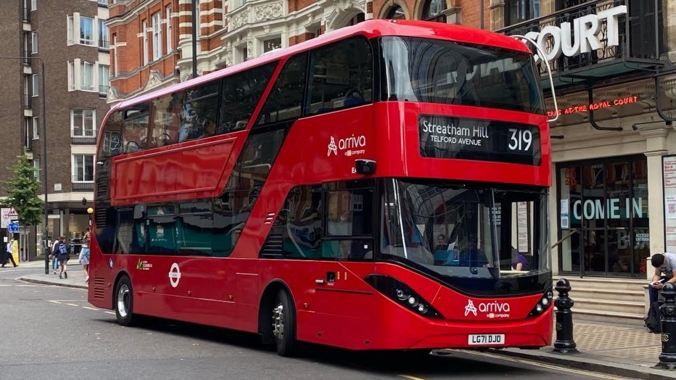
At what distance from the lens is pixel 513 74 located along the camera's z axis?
1177 cm

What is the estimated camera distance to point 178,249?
1599cm

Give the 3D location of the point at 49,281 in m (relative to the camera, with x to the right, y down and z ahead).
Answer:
(-11.29, 3.58, 35.91)

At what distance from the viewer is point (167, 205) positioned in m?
16.4

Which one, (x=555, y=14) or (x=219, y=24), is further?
(x=219, y=24)

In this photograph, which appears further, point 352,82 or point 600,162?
point 600,162

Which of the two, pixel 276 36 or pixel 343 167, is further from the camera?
pixel 276 36

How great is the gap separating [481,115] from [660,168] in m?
7.60

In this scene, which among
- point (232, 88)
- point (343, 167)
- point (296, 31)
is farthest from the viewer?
point (296, 31)

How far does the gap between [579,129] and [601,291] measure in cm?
341

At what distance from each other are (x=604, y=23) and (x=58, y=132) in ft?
190

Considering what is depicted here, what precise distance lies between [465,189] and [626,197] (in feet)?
28.1

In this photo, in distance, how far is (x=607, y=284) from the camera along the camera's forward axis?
60.7 ft

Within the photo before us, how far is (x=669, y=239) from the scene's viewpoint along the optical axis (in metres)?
17.2

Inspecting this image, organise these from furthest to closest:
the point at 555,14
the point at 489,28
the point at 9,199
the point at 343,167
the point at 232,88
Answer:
the point at 9,199 > the point at 489,28 > the point at 555,14 > the point at 232,88 > the point at 343,167

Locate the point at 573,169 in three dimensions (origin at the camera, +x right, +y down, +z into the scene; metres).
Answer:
(5.13, -0.44, 19.97)

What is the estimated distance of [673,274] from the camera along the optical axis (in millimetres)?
15203

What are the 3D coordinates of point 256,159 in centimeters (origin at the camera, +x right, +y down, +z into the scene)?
(-120, -44, 1355)

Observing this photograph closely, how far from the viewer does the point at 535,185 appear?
1165 centimetres

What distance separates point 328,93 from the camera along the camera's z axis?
12016 mm

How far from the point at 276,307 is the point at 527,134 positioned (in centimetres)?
427

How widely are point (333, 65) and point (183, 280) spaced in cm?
558

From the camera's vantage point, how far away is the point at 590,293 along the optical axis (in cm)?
1880
